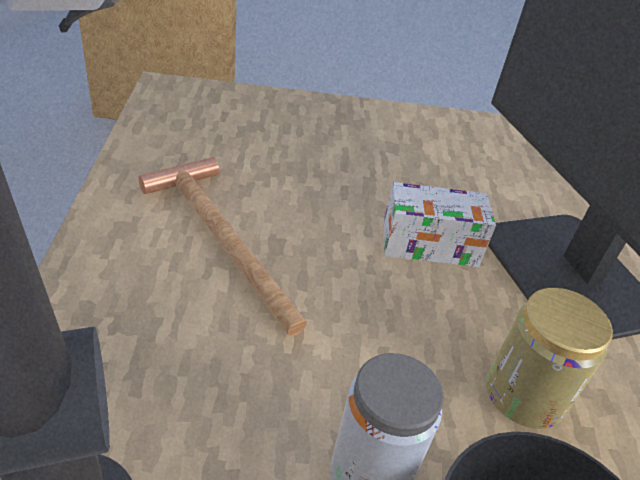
(1) Depth reading at the box @ <437, 224>? (in cm) Format: JSON
Solution: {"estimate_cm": 76.3}
(2) Which is the more distant of the jar @ <387, 420> and the hammer @ <225, 235>? Format: JSON
Solution: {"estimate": "hammer"}
(3) Give an estimate of the distance between the surface at <438, 226> and the box @ <437, 224>. (in cm) Format: JSON
Solution: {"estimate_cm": 0.4}
(4) depth from camera for the surface at <462, 35>
(in cm) Format: JSON
Solution: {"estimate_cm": 307.5}
(5) Compute the depth of the surface at <279, 292> in camera coordinates. (in cm) Format: JSON
Solution: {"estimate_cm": 69.8}
(6) Tell me the distance from the viewpoint to the surface at <445, 376>. (in cm) Format: JSON
Solution: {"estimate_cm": 66.8}
(7) Work out how far the surface at <411, 390> is from the camera's viewpoint. (in cm) Format: JSON
Solution: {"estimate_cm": 47.7}
